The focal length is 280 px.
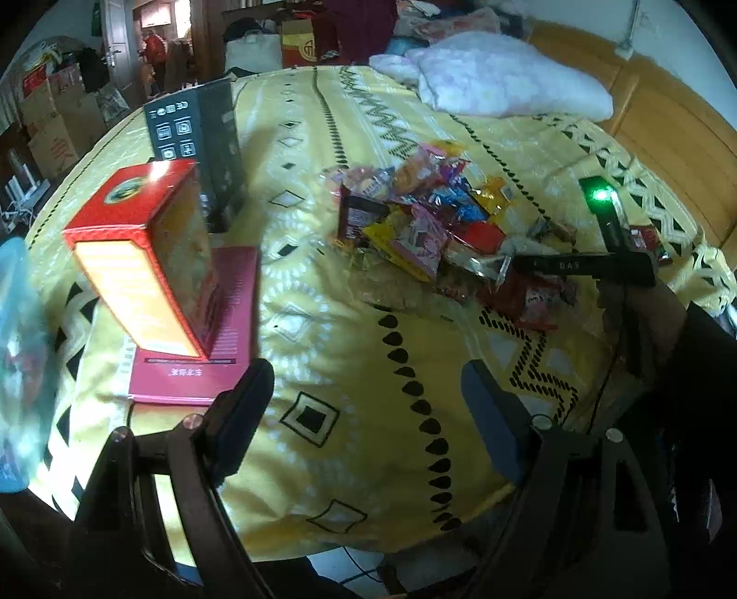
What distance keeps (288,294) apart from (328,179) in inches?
7.89

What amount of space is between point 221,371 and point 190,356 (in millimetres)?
30

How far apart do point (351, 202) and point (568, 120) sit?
2.698 feet

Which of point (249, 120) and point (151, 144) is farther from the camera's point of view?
point (249, 120)

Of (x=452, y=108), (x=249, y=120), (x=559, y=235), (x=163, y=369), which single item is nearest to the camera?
(x=163, y=369)

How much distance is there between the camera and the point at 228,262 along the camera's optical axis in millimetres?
275

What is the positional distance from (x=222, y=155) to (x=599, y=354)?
49.6cm

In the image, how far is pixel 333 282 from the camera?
11.21 inches

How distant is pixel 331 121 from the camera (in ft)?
1.755

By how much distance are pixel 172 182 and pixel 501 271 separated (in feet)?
0.930

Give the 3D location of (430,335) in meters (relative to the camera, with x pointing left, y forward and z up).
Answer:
(-0.061, 0.254, -0.039)

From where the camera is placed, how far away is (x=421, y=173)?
0.344m

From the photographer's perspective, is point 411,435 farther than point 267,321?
No

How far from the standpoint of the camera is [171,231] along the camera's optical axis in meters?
0.130

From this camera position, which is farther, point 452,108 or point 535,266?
point 452,108

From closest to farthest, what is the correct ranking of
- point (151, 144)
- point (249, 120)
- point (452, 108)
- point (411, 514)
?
point (411, 514) → point (151, 144) → point (249, 120) → point (452, 108)

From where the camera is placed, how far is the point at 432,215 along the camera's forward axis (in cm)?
30.0

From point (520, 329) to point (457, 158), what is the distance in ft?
0.944

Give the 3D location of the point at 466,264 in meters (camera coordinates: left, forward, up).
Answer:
(-0.102, 0.268, 0.029)

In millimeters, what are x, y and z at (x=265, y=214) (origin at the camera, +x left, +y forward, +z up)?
(127, 337, 102)

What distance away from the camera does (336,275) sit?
11.43 inches

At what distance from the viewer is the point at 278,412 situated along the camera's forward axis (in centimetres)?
19.8

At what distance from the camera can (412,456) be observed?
18.8 cm
